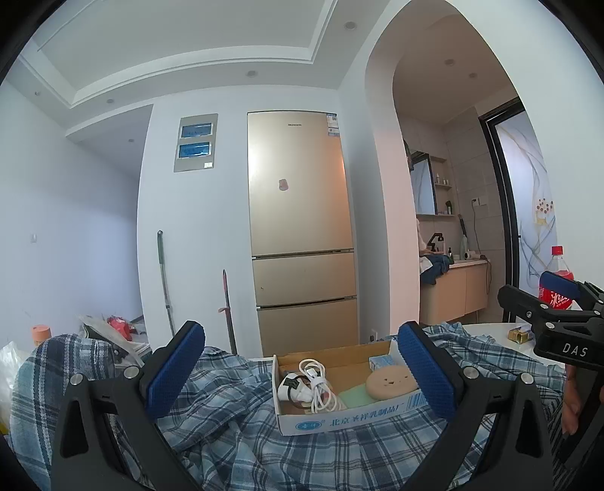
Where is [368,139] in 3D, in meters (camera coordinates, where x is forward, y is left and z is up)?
(1.396, -0.454, 0.787)

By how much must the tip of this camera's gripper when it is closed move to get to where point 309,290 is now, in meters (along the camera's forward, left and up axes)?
(1.024, -0.039, -0.144)

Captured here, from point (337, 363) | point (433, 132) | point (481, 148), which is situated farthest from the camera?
point (433, 132)

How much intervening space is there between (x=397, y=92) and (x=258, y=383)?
224.0 cm

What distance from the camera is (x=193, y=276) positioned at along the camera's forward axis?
153.4cm

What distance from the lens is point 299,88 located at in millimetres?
1696

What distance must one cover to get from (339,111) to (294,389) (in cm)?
210.0

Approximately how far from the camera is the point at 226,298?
1.274 metres

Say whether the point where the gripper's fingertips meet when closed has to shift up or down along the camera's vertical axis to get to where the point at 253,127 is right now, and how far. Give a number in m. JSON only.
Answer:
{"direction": "up", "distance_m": 0.729}

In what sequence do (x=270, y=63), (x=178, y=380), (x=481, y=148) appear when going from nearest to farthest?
(x=178, y=380) → (x=270, y=63) → (x=481, y=148)

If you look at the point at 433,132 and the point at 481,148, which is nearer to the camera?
the point at 481,148

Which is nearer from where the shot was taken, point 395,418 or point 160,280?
point 395,418

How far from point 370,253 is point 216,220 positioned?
1.107 metres

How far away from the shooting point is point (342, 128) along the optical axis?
5.853 feet

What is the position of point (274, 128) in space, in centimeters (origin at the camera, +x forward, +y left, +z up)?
(113.2, 14.9, 68.8)

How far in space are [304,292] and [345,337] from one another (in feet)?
1.118

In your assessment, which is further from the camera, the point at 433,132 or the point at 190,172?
the point at 433,132

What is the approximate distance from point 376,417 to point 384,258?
122.0 cm

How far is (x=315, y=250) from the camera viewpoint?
116.2 cm

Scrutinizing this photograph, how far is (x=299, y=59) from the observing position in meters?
1.371

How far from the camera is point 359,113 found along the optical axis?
1.446 meters

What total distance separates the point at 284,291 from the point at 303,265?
0.156 meters

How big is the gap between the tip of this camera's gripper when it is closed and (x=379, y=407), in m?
0.216

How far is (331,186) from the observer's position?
1183 mm

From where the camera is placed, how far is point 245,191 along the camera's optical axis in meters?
1.604

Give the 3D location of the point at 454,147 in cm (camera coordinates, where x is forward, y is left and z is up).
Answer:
(185.6, -160.4, 112.7)

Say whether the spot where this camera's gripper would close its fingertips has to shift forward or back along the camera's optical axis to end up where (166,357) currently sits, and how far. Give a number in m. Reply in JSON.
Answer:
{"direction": "back", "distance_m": 0.054}
